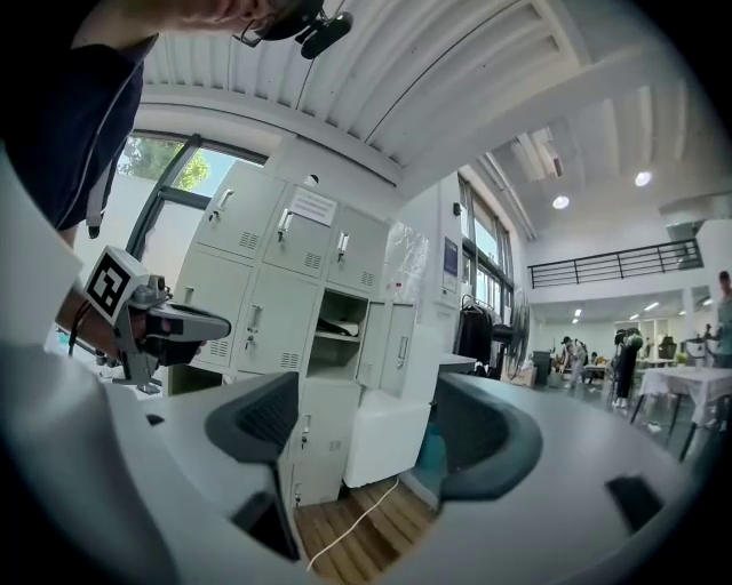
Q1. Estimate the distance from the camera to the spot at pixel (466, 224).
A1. ~2.90m

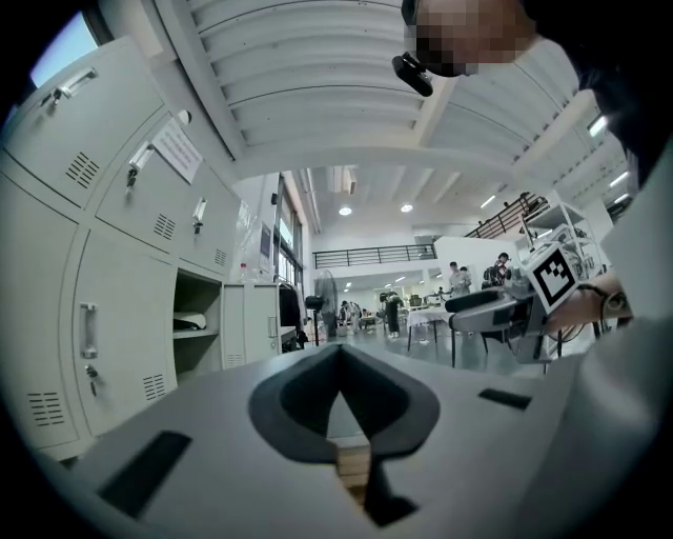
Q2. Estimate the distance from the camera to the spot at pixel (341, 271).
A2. ~5.82m

